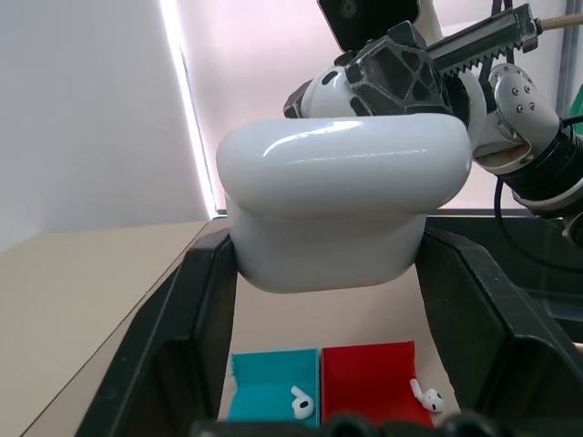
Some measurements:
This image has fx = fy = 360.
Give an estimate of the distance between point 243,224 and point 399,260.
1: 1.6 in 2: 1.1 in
1: 1.6 in
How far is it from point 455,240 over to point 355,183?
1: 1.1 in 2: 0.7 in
1: 1.1 in
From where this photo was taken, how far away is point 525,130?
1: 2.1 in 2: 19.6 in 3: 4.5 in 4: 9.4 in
4: 9.4 in
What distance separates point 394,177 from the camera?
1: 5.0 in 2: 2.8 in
2: 2.8 in
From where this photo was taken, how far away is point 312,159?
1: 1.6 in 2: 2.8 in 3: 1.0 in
2: 2.8 in
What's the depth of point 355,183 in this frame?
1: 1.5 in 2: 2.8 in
2: 2.8 in
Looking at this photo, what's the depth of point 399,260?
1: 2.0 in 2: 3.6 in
2: 3.6 in
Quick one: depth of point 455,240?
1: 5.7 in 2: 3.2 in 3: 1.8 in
2: 3.2 in
